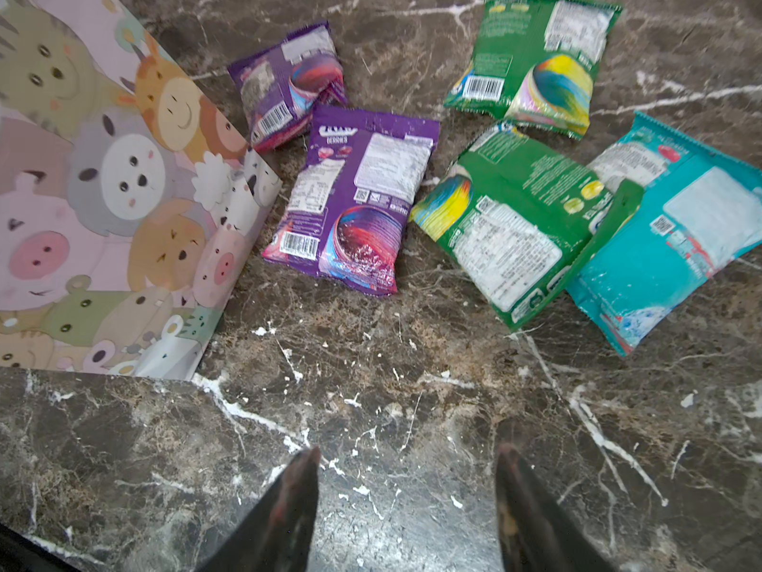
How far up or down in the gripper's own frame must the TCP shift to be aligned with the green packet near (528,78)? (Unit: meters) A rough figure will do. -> 0.11 m up
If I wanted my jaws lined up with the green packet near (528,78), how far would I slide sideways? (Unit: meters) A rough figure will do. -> 0.12 m to the right
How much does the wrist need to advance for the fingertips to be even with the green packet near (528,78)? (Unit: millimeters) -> 276 mm
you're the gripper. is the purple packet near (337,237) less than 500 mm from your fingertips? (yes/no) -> yes
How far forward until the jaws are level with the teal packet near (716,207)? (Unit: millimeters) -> 164 mm
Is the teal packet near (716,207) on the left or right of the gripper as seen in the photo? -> right
